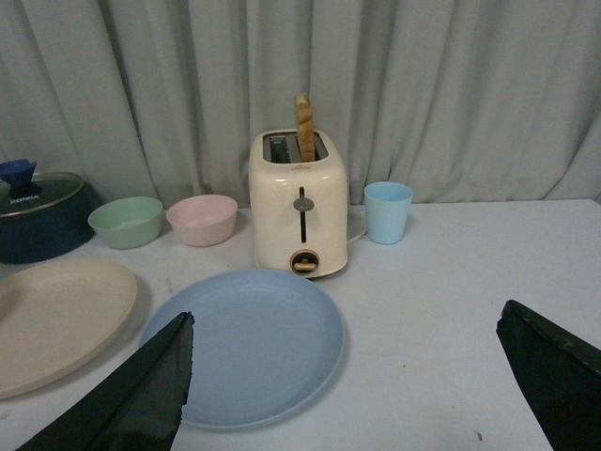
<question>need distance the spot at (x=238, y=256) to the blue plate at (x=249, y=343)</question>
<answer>Roughly 19.4cm.</answer>
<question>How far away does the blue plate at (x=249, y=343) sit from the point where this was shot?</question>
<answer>Estimated at 43.0cm.</answer>
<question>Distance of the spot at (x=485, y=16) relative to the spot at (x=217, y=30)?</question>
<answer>I get 39.6cm.</answer>
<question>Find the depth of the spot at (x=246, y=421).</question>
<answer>The camera is 34.2cm from the spot at (x=246, y=421).</answer>
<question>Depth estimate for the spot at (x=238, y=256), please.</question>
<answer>Depth: 59.7cm.</answer>
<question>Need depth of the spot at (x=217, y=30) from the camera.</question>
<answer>The depth is 53.3cm.</answer>
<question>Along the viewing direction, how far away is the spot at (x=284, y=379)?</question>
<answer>Depth: 38.6cm.</answer>
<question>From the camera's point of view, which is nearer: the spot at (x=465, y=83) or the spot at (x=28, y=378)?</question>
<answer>That would be the spot at (x=28, y=378).</answer>
